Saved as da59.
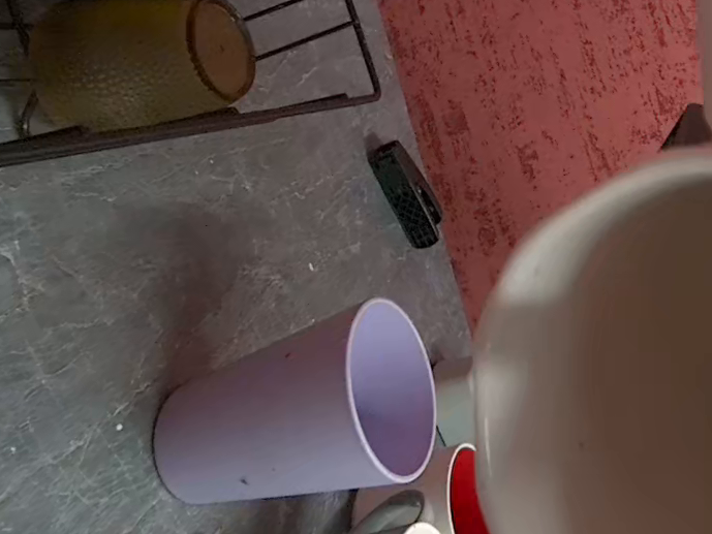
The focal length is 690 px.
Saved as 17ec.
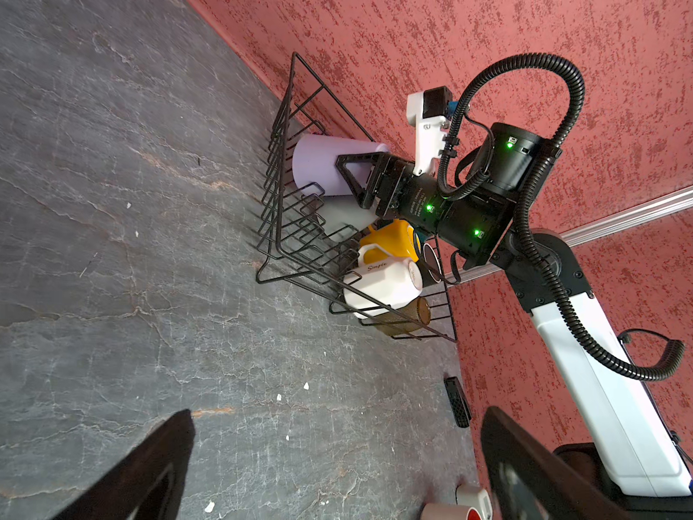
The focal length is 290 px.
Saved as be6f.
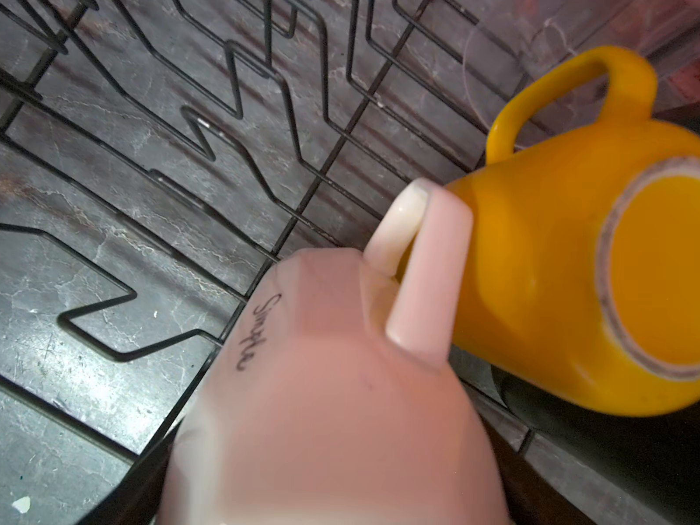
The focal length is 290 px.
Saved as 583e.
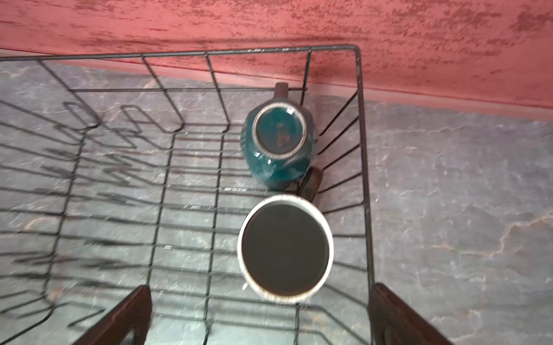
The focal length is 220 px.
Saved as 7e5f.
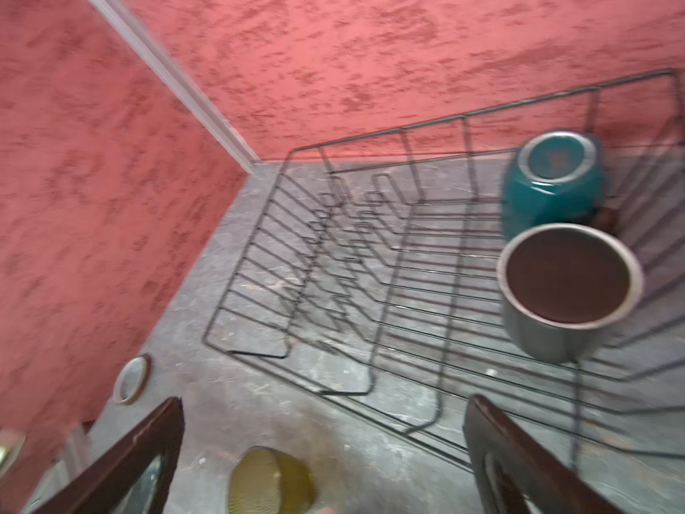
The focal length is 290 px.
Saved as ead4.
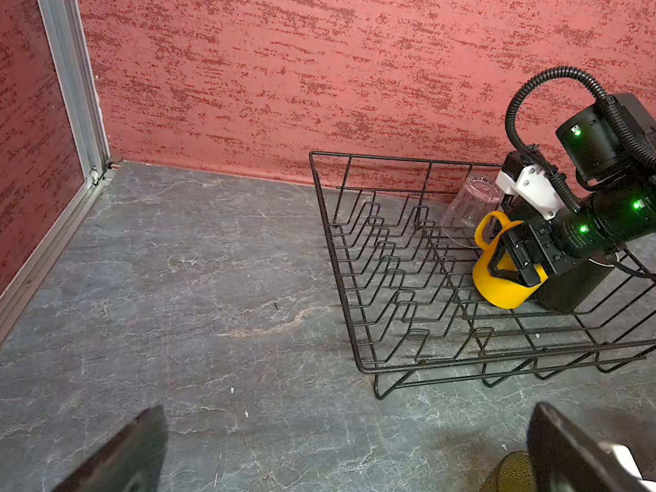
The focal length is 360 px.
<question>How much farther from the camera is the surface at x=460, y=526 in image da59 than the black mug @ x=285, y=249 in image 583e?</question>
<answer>0.334 m</answer>
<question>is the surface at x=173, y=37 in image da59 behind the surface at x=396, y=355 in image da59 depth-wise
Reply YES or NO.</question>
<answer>NO</answer>
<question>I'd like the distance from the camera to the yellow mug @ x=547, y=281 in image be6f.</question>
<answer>0.084 m</answer>
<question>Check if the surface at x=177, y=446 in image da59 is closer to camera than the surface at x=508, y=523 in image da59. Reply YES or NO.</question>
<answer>NO</answer>
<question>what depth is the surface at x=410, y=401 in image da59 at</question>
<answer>0.411 m</answer>
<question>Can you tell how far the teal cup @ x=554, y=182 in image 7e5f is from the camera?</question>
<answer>0.244 m</answer>
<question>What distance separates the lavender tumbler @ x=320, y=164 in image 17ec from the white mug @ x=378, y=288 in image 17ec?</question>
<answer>0.193 m</answer>
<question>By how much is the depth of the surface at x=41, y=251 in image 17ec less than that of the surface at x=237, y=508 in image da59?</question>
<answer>0.229 m</answer>
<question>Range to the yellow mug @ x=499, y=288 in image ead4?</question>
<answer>0.498 m</answer>
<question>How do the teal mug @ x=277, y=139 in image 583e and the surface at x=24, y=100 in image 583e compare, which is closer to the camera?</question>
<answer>The teal mug @ x=277, y=139 in image 583e</answer>
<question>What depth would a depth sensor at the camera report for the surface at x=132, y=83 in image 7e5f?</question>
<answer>0.586 m</answer>
